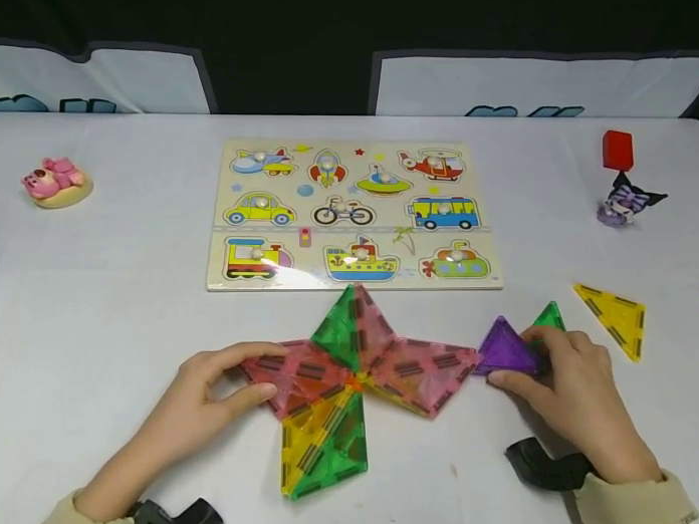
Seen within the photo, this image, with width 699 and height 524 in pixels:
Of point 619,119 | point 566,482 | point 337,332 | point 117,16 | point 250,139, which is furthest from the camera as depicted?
point 619,119

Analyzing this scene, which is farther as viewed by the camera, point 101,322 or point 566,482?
point 101,322

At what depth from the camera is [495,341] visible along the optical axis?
452 millimetres

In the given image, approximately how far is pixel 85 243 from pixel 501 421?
0.442 m

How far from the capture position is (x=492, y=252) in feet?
1.691

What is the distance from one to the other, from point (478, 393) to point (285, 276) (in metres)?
0.216

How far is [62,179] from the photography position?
49.7 centimetres

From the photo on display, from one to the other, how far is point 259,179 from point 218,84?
0.141m

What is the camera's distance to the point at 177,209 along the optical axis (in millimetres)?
517

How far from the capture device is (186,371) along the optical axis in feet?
1.199

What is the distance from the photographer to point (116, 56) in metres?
0.523

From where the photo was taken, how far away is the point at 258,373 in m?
0.408

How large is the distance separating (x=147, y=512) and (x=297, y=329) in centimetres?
19.2

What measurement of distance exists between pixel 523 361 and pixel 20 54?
0.612 metres

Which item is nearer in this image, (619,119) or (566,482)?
(566,482)

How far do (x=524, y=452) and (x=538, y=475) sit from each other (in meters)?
0.019

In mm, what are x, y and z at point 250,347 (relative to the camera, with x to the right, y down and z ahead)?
(-78, 75, 384)

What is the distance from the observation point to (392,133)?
2.002 feet

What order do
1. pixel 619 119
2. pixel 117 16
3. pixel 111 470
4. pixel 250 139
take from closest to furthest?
1. pixel 111 470
2. pixel 117 16
3. pixel 250 139
4. pixel 619 119

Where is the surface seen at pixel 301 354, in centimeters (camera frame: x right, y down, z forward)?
(-4.1, 8.8, 41.6)

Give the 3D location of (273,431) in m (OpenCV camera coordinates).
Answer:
(-0.062, 0.155, 0.401)

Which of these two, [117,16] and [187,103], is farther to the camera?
[187,103]

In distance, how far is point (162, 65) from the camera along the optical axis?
0.539 meters
